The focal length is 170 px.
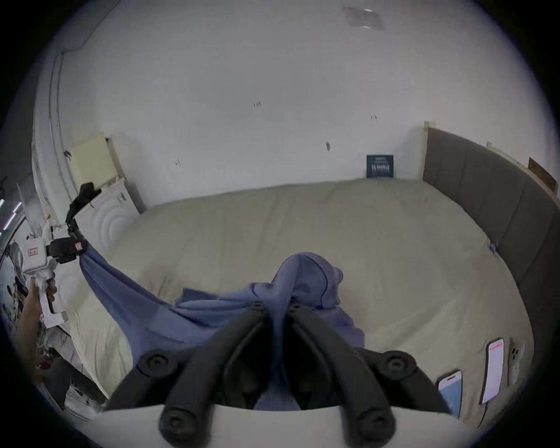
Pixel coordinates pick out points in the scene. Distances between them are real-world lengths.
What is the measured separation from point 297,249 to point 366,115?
79.5 cm

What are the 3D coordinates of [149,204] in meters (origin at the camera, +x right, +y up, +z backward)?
(-1.209, 0.180, -1.220)

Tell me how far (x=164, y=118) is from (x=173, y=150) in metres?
0.24

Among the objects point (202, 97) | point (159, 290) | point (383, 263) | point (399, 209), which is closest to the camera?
point (383, 263)

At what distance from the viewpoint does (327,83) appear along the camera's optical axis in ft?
2.02

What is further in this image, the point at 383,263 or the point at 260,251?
the point at 260,251

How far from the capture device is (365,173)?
868 millimetres

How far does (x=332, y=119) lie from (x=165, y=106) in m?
1.03

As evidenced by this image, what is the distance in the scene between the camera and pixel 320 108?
702mm

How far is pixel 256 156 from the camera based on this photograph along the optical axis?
0.90m

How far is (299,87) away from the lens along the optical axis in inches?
25.44

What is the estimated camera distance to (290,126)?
77.8cm

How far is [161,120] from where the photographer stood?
2.529 ft

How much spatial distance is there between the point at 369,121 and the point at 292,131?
1.408 feet

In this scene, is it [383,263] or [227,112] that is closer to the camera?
[383,263]

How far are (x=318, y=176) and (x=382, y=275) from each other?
2.314ft

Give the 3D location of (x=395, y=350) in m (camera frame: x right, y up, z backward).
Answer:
(0.222, -0.241, -0.204)

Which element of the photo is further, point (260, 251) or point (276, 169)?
point (276, 169)

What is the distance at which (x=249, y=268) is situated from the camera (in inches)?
17.83

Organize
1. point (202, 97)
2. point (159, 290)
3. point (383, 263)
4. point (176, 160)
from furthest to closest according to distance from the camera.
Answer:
point (176, 160)
point (202, 97)
point (159, 290)
point (383, 263)

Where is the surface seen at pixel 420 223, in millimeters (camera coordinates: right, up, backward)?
(484, 2, -437)

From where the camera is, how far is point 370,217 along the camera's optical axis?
53.1 centimetres

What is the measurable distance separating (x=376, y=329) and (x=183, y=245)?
68.8 cm
